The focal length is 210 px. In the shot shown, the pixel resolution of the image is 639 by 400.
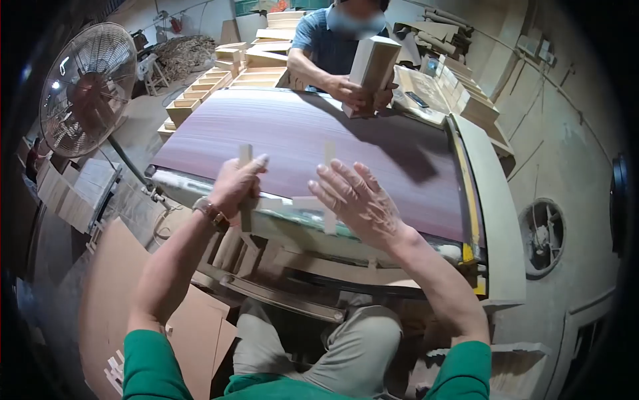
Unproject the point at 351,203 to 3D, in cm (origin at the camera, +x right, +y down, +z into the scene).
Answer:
(5.3, -0.2, 28.3)

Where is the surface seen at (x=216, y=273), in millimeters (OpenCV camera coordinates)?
(-394, 278, 731)

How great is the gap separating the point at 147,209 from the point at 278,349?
141.9 cm

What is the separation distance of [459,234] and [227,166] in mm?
552

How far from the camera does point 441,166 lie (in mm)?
539

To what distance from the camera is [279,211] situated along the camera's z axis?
453 millimetres

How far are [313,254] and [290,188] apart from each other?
0.692 ft

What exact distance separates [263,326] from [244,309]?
0.116 m

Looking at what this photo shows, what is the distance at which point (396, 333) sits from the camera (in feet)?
0.960

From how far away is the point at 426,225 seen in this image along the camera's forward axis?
0.444 m

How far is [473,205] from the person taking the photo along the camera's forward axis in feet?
1.390

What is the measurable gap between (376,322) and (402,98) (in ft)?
3.753

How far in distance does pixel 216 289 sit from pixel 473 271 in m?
1.165

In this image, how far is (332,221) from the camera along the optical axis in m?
0.331

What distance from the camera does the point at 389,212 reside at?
0.292 metres

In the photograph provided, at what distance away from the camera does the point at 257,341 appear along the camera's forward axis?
1.619 feet

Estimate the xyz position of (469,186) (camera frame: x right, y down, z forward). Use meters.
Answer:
(0.438, -0.050, 0.452)

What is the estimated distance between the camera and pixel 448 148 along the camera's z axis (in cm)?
58.7
